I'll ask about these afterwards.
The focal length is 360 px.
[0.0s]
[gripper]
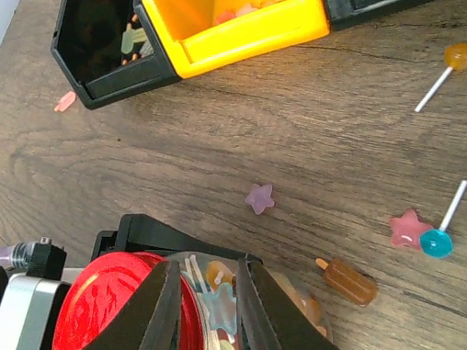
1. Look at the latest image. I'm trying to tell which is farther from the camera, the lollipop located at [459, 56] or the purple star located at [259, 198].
The purple star
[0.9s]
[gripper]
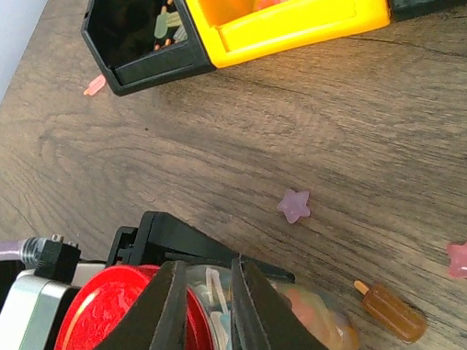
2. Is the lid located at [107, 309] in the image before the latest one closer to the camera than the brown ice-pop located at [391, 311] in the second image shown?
Yes
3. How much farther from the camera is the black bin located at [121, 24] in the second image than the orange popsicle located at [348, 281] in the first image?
0.148 m
